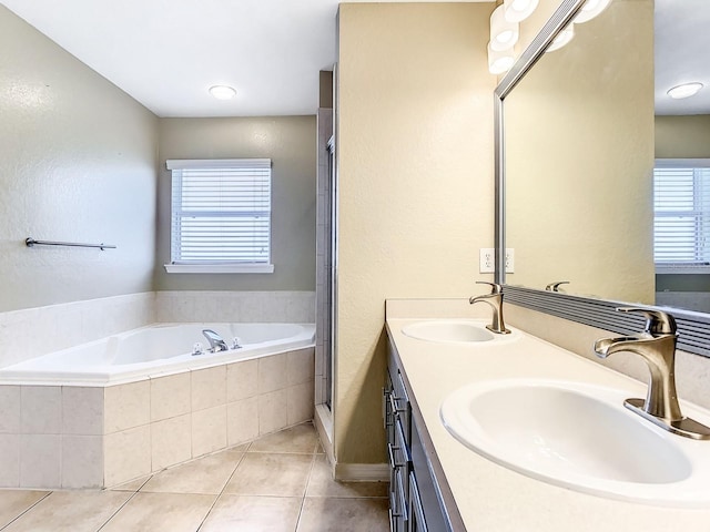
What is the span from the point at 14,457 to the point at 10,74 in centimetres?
197

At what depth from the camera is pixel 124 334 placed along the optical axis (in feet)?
8.77

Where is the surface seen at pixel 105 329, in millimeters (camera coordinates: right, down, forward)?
(-1808, 463, 2539)

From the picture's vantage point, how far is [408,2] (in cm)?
172

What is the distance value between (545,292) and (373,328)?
78 centimetres

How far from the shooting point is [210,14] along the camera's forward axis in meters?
1.87

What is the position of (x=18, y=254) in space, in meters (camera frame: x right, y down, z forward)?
(-1.85, -0.06, 1.92)

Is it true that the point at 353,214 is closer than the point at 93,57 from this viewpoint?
Yes

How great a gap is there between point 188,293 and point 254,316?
2.07ft

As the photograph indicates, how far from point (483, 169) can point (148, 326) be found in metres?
2.87

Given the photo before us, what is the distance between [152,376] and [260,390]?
0.64 meters

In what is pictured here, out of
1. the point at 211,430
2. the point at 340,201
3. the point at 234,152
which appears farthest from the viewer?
the point at 234,152

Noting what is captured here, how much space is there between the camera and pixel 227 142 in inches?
124

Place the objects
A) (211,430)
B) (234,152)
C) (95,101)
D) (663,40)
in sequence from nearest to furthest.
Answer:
(663,40) → (211,430) → (95,101) → (234,152)

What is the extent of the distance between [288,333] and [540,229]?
2180 mm

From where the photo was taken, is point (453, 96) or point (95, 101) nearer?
point (453, 96)

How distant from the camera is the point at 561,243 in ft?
4.11

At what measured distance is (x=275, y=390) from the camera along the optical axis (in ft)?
7.61

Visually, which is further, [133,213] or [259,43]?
[133,213]

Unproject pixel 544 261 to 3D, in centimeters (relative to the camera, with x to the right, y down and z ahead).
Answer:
(74, -2, 138)

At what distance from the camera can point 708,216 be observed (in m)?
0.69

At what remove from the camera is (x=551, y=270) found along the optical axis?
1.31 meters

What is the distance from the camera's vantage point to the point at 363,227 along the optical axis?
1723 millimetres
